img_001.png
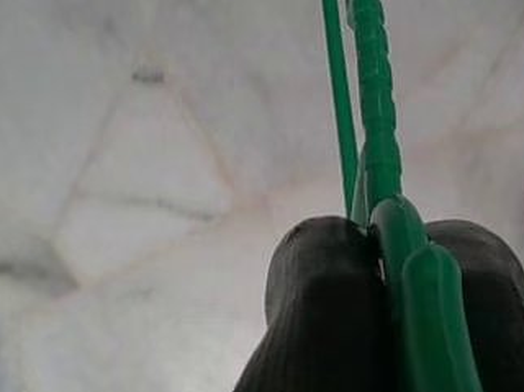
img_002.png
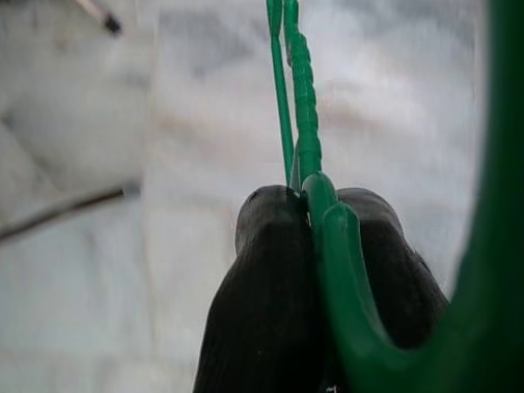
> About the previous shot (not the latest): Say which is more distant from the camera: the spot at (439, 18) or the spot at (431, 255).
The spot at (439, 18).
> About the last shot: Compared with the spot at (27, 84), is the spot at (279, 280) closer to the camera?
Yes.
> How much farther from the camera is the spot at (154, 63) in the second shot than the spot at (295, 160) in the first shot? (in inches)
4.6 inches.
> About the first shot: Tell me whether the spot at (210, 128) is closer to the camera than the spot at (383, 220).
No.
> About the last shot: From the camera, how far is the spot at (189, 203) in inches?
Approximately 28.5 inches.
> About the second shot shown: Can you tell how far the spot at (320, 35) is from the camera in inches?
Approximately 26.9 inches.
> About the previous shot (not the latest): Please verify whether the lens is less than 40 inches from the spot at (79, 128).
Yes.
